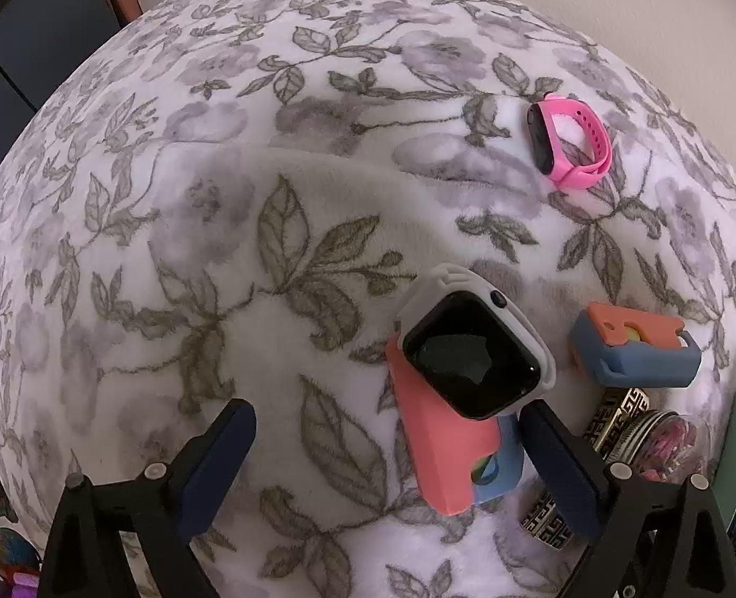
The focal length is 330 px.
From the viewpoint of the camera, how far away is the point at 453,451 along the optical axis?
97 millimetres

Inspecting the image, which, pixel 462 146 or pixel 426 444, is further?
pixel 462 146

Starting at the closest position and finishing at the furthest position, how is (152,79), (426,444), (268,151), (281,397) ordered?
(426,444) → (281,397) → (268,151) → (152,79)

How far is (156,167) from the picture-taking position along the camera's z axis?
0.151 meters

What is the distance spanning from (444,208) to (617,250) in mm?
97

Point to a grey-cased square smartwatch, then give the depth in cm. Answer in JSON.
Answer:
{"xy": [474, 352], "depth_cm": 8.5}

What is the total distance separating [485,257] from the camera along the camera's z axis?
13.4 centimetres

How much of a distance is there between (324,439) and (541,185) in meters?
0.158

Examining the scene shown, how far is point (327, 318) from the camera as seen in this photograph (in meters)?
0.130

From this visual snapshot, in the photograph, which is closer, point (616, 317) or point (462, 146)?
point (616, 317)

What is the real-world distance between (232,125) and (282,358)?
0.457 feet

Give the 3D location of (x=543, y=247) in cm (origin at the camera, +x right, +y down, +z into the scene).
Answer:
(8.1, -2.5, 13.5)

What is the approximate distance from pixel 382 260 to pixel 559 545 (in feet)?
0.475

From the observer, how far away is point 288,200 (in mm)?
142

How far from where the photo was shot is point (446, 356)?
0.090 meters

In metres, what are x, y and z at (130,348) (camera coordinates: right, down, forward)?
(-0.117, 0.023, 0.128)

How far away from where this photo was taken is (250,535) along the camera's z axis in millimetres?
106

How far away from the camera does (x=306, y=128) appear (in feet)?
0.518
